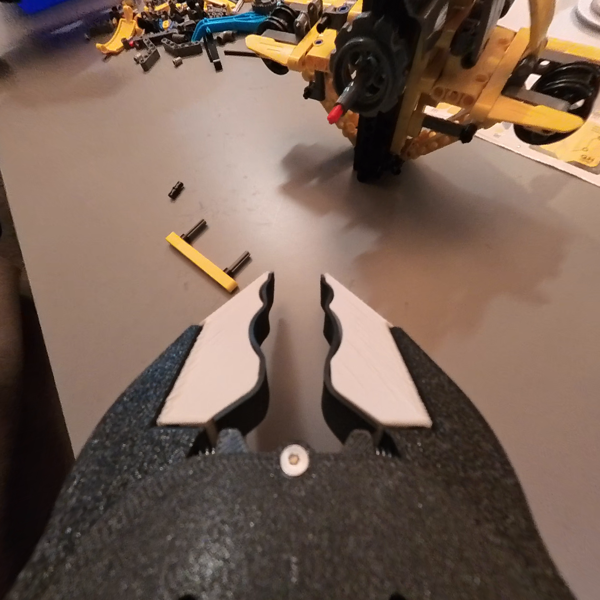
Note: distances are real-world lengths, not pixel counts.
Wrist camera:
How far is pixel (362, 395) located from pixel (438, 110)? About 0.272 m.
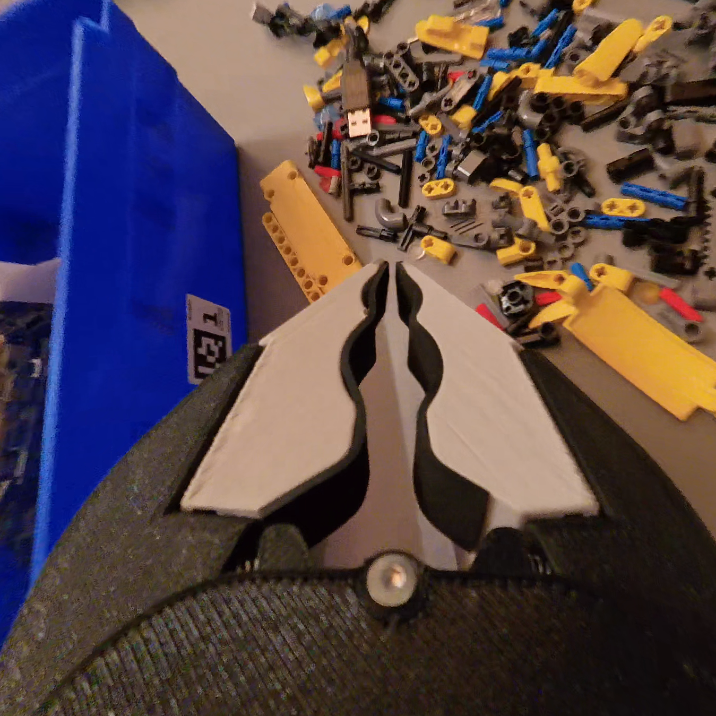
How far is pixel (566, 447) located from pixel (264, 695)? About 0.054 m.
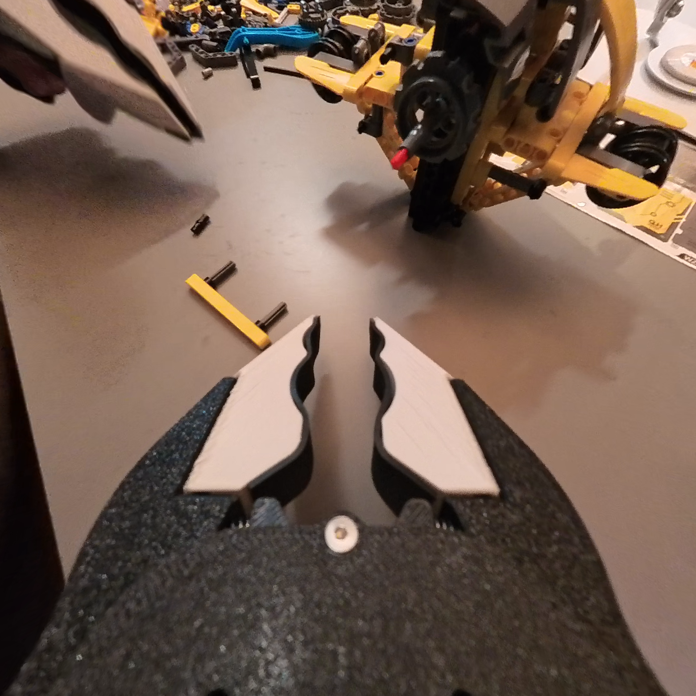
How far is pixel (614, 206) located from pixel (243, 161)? About 0.253 m.
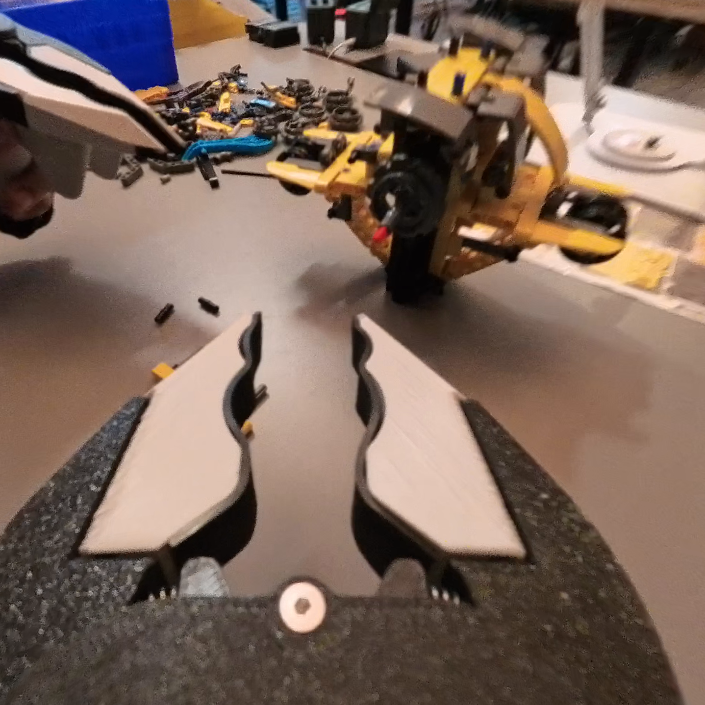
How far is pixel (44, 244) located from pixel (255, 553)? About 0.303 m.
